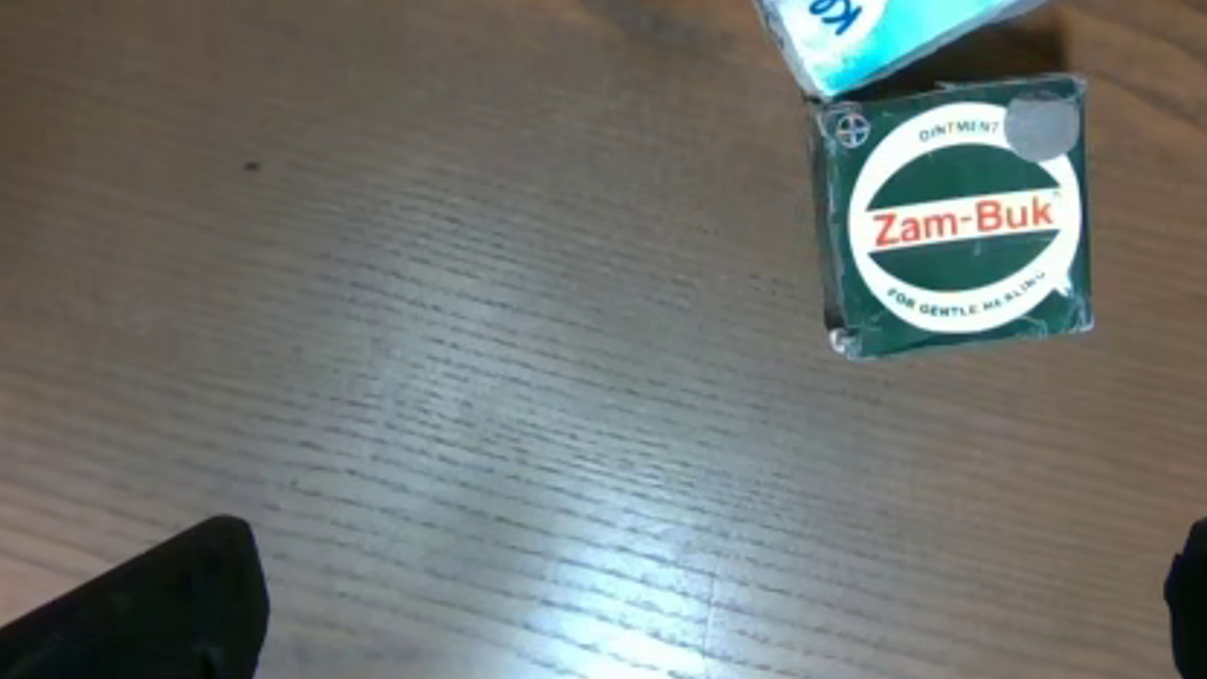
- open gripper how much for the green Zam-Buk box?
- Roughly 6.3 cm
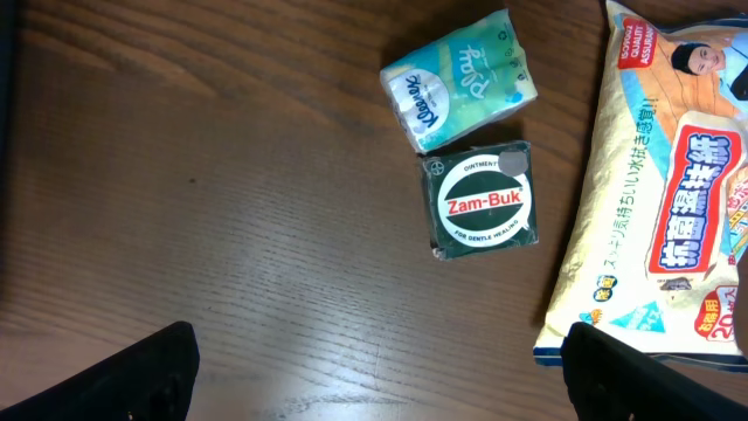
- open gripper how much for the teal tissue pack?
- Roughly 5.1 cm
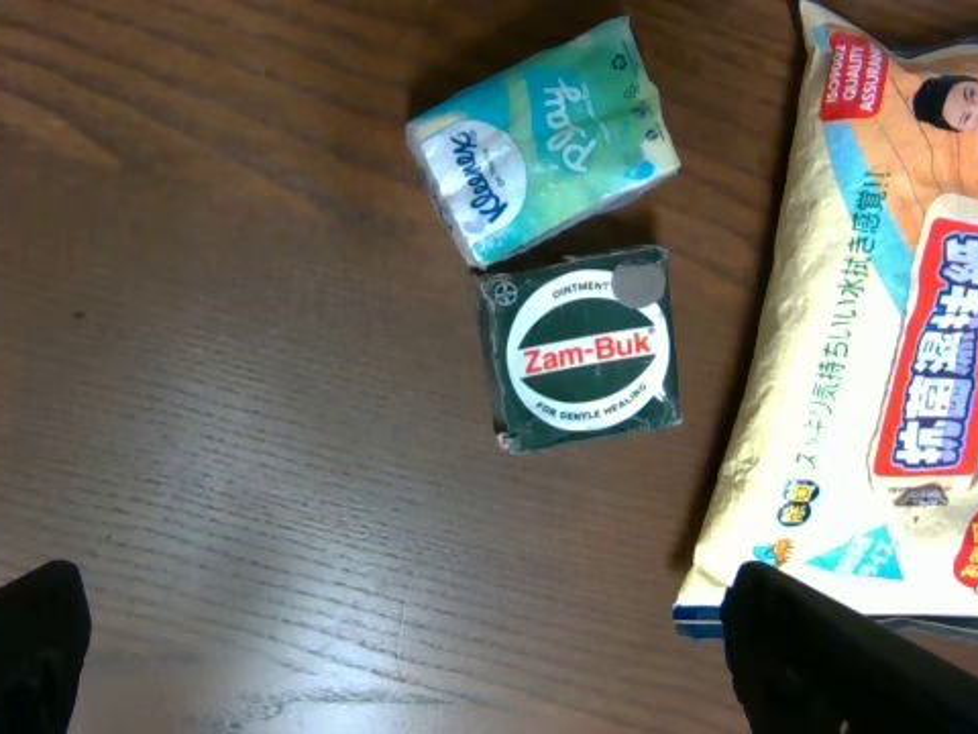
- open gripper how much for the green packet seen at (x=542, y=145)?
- Roughly 5.1 cm
